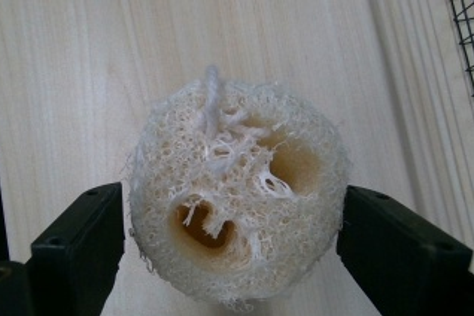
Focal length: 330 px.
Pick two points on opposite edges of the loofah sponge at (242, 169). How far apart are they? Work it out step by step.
True size ≈ 6.4 cm
Opposite edges: (204, 298), (268, 86)
Size in the image = √((268 − 204)² + (298 − 86)²) = 221 px
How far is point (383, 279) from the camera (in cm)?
7.6
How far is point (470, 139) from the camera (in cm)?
15.9
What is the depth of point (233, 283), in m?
0.10
